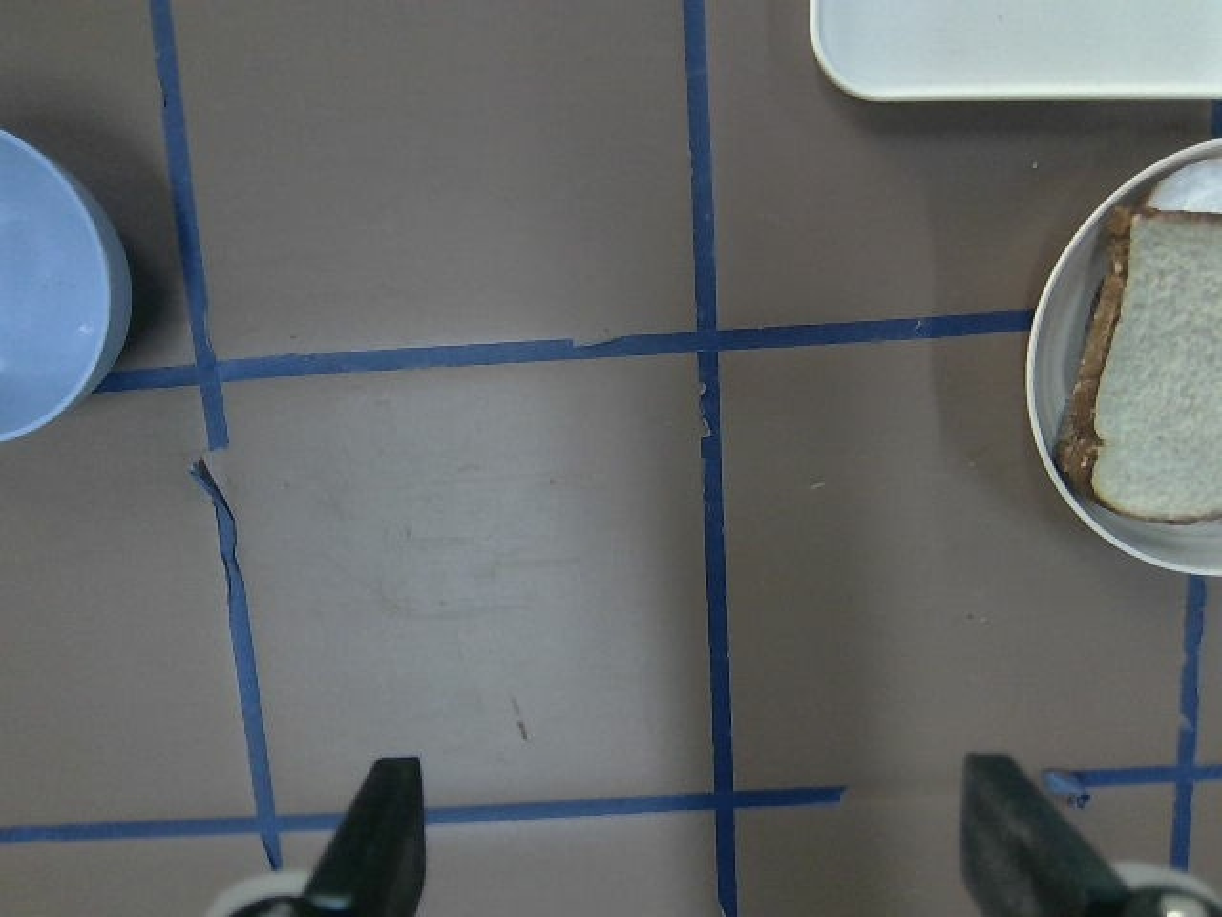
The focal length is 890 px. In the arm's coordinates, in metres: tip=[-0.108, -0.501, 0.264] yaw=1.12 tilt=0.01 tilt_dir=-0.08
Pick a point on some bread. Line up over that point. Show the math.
Bread: at (1138, 447)
Going straight down, the gripper lands at: (643, 508)
Offset right in the picture: about 0.223 m
Offset up in the picture: about 0.029 m
Picture right, in the arm's axes = (cos(yaw), sin(yaw)) = (cos(1.12), sin(1.12)) = (0.436, 0.900)
Picture up, in the arm's axes = (-sin(yaw), cos(yaw)) = (-0.900, 0.436)
Move = offset right * picture right + offset up * picture up = 0.223 * (0.436, 0.900) + 0.029 * (-0.900, 0.436) = (0.071, 0.213) m
Target = tip + move = (-0.108, -0.501) + (0.071, 0.213) = (-0.037, -0.288) m
Length of the move = sqrt(0.071^2 + 0.213^2) = 0.225 m
Lined up already (within 0.02 m)? 0.225 >= 0.02, so no
